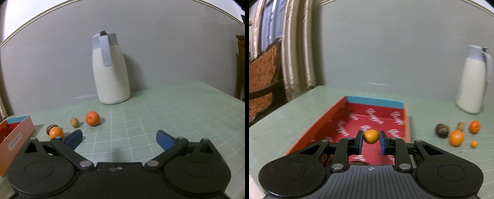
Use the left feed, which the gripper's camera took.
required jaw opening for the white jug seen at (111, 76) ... 118 millimetres
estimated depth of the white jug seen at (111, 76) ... 364 millimetres
